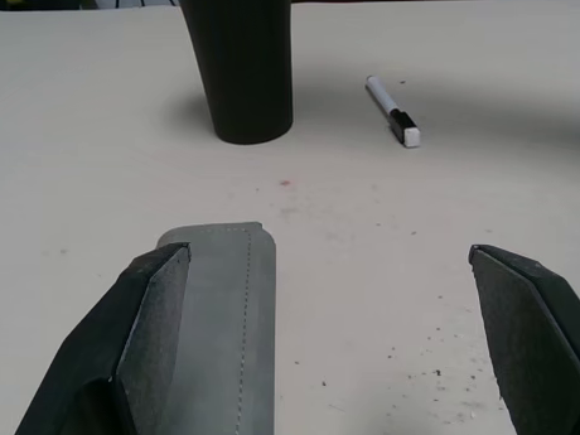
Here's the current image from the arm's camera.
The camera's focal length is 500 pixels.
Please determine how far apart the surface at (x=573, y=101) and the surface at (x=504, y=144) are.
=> Roughly 8.4 centimeters.
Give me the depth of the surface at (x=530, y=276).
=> Roughly 9.5 centimeters.
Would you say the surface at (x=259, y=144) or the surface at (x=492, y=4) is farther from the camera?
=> The surface at (x=492, y=4).
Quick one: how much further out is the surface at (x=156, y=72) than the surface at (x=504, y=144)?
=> Roughly 16.6 centimeters.
